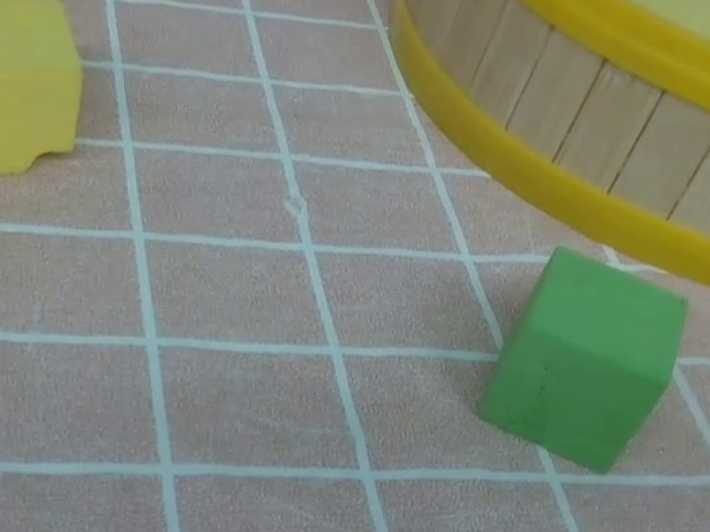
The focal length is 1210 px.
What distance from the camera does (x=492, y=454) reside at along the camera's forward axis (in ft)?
1.07

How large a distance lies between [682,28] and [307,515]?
6.89 inches

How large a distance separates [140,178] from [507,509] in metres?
0.15

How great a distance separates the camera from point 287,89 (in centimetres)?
42.5

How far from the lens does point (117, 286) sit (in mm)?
330

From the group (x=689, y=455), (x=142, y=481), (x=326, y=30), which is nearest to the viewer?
(x=142, y=481)

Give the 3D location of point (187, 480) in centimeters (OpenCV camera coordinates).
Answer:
(-4.0, 5.1, 28.8)

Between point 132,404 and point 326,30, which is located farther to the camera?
point 326,30

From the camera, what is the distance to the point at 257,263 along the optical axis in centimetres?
35.4

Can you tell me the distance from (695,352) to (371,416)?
4.43 inches

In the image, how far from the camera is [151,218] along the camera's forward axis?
35.5cm

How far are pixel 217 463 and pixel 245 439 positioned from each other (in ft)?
0.04

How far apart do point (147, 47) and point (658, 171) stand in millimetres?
172

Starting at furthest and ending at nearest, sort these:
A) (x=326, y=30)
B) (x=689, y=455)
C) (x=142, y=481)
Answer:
(x=326, y=30), (x=689, y=455), (x=142, y=481)

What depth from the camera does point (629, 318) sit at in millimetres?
316

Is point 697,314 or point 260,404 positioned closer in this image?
point 260,404

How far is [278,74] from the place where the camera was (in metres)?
0.43

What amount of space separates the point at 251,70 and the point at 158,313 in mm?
130

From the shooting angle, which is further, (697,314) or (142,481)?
(697,314)

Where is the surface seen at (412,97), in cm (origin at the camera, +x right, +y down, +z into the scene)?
(2.0, -5.9, 44.0)

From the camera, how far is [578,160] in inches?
15.55

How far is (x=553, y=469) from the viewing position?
0.33m

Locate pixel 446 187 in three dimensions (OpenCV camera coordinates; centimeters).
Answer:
(3.0, -2.5, 40.8)
